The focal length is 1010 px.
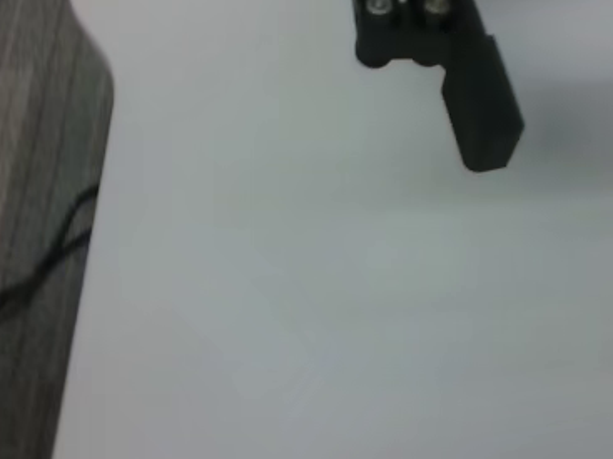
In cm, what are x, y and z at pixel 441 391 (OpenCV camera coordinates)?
(3.6, 4.3, 26.4)

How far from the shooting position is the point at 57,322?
1229 millimetres

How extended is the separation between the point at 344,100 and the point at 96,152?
108.2 centimetres

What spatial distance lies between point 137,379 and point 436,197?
0.10 m

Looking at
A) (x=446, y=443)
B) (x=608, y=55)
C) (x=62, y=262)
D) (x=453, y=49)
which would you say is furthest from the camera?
(x=62, y=262)

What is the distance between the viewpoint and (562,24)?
1.062ft

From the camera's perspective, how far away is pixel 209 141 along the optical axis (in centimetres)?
32.7

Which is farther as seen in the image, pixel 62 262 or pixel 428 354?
pixel 62 262

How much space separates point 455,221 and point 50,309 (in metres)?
1.02

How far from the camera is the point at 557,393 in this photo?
0.843ft

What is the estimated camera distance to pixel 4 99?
1.46m

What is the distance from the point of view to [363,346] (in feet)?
0.91

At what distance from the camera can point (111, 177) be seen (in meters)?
0.33

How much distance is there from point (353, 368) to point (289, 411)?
0.067 ft

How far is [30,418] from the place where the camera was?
3.822ft

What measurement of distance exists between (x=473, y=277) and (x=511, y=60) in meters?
0.08

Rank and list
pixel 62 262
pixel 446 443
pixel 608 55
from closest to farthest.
pixel 446 443 → pixel 608 55 → pixel 62 262

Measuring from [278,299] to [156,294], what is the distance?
3.7 cm

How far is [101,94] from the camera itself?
56.04 inches

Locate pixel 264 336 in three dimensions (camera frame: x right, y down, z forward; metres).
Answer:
(-0.012, 0.030, 0.284)

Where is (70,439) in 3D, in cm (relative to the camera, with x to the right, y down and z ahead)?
(-6.3, 5.7, 28.1)

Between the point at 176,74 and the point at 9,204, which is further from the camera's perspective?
the point at 9,204

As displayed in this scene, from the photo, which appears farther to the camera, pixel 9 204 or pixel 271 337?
pixel 9 204
